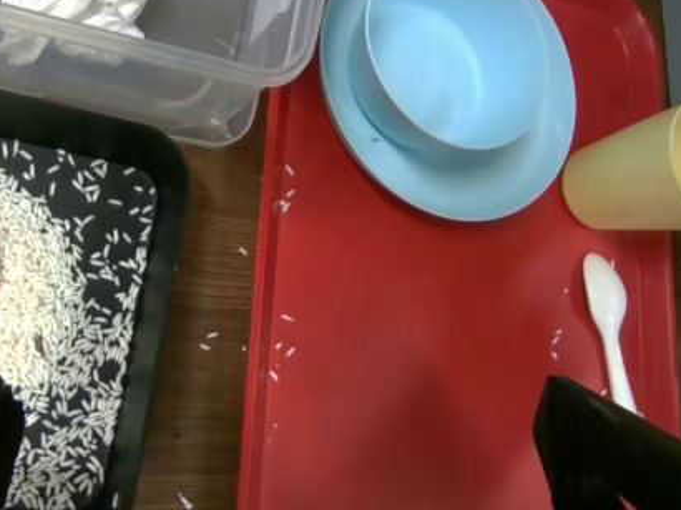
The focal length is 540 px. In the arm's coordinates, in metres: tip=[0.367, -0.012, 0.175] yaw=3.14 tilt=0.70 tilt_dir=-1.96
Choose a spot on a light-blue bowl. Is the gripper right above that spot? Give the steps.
Light-blue bowl: at (449, 47)
Spot straight below the gripper: (166, 347)
Error right in the image ≈ 0.175 m
Error up in the image ≈ 0.187 m
Image right, in the arm's axes = (cos(yaw), sin(yaw)) = (cos(3.14), sin(3.14)) = (-1.000, 0.002)
Image up, in the arm's axes = (-sin(yaw), cos(yaw)) = (-0.002, -1.000)
Move = error right · image right + error up · image up = 0.175 · (-1.000, 0.002) + 0.187 · (-0.002, -1.000) = (-0.175, -0.187) m
Target = tip + move = (0.367, -0.012) + (-0.175, -0.187) = (0.192, -0.199) m
Length of the move = √((-0.175)² + (-0.187)²) = 0.256 m
Lined up (within 0.02 m)? 0.256 ≥ 0.02, so no
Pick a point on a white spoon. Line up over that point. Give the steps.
White spoon: at (607, 296)
Spot straight below the gripper: (166, 347)
Error right in the image ≈ 0.289 m
Error up in the image ≈ 0.029 m
Image right, in the arm's axes = (cos(yaw), sin(yaw)) = (cos(3.14), sin(3.14)) = (-1.000, 0.002)
Image up, in the arm's axes = (-sin(yaw), cos(yaw)) = (-0.002, -1.000)
Move = error right · image right + error up · image up = 0.289 · (-1.000, 0.002) + 0.029 · (-0.002, -1.000) = (-0.289, -0.028) m
Target = tip + move = (0.367, -0.012) + (-0.289, -0.028) = (0.078, -0.040) m
Length of the move = √((-0.289)² + (-0.028)²) = 0.290 m
Lined up before moving (within 0.02 m)? 0.290 ≥ 0.02, so no
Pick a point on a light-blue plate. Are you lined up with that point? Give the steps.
Light-blue plate: at (467, 185)
Spot straight below the gripper: (166, 347)
Error right in the image ≈ 0.183 m
Error up in the image ≈ 0.096 m
Image right, in the arm's axes = (cos(yaw), sin(yaw)) = (cos(3.14), sin(3.14)) = (-1.000, 0.002)
Image up, in the arm's axes = (-sin(yaw), cos(yaw)) = (-0.002, -1.000)
Move = error right · image right + error up · image up = 0.183 · (-1.000, 0.002) + 0.096 · (-0.002, -1.000) = (-0.183, -0.096) m
Target = tip + move = (0.367, -0.012) + (-0.183, -0.096) = (0.184, -0.108) m
Length of the move = √((-0.183)² + (-0.096)²) = 0.207 m
Lined up (within 0.02 m)? 0.207 ≥ 0.02, so no
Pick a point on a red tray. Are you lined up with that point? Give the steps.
Red tray: at (427, 301)
Spot straight below the gripper: (166, 347)
Error right in the image ≈ 0.154 m
Error up in the image ≈ 0.024 m
Image right, in the arm's axes = (cos(yaw), sin(yaw)) = (cos(3.14), sin(3.14)) = (-1.000, 0.002)
Image up, in the arm's axes = (-sin(yaw), cos(yaw)) = (-0.002, -1.000)
Move = error right · image right + error up · image up = 0.154 · (-1.000, 0.002) + 0.024 · (-0.002, -1.000) = (-0.154, -0.024) m
Target = tip + move = (0.367, -0.012) + (-0.154, -0.024) = (0.213, -0.036) m
Length of the move = √((-0.154)² + (-0.024)²) = 0.156 m
Lined up (within 0.02 m)? 0.156 ≥ 0.02, so no
